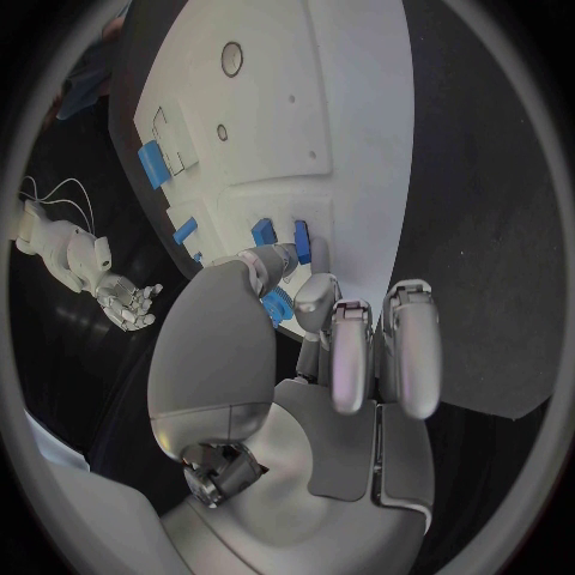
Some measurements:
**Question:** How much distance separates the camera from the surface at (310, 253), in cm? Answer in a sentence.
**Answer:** The surface at (310, 253) lies at roughly 12.7 cm from the camera.

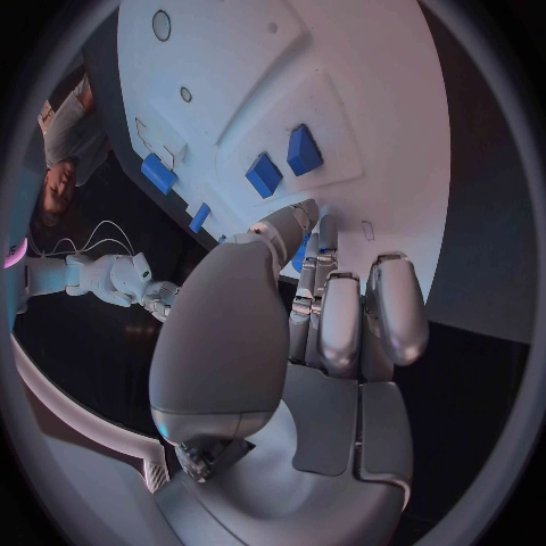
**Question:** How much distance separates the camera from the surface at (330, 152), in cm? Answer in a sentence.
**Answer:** The surface at (330, 152) lies at roughly 7.5 cm from the camera.

